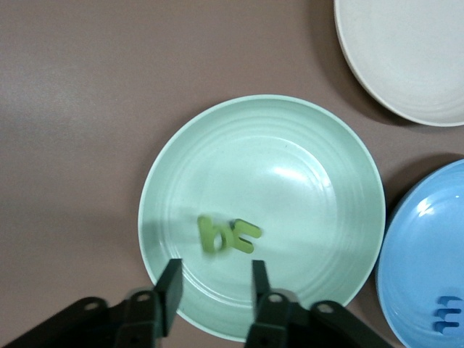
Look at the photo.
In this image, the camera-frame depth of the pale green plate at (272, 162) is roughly 24 centimetres.
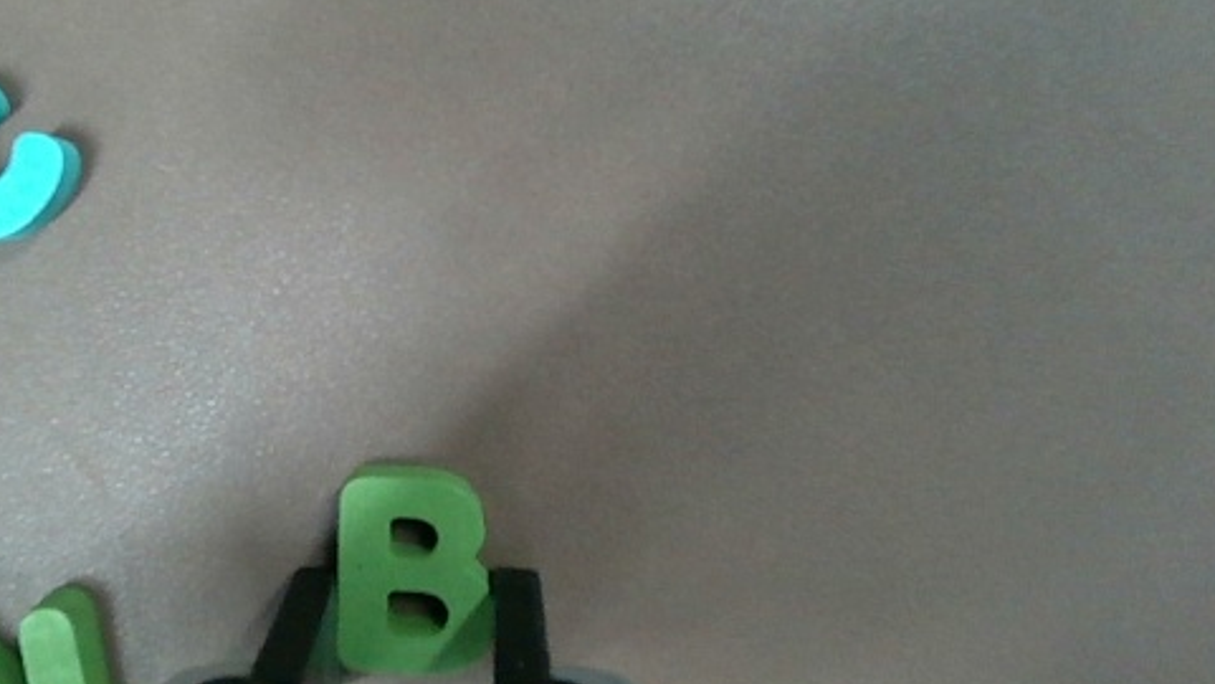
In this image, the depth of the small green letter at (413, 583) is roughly 15 centimetres.
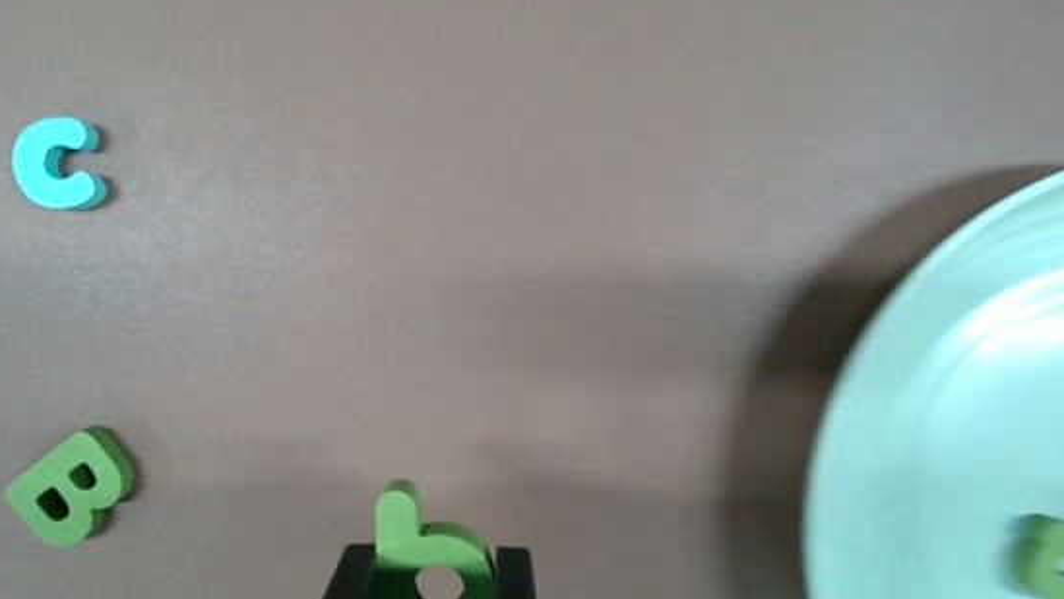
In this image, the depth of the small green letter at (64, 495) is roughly 21 centimetres.
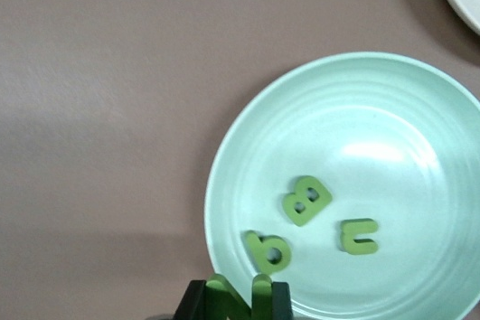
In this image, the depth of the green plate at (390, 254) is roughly 24 centimetres.
